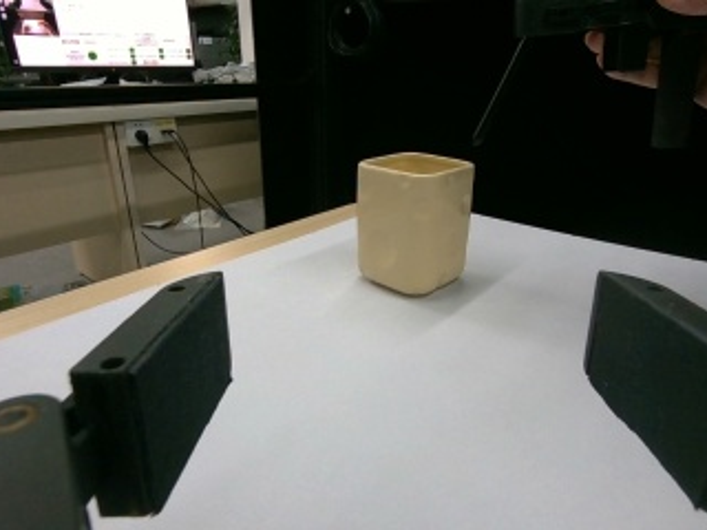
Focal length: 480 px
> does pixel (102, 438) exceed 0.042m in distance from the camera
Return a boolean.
True
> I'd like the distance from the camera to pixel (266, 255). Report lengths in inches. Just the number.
20.0
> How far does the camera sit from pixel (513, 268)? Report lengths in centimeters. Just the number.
48.3
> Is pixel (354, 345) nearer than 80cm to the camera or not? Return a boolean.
True
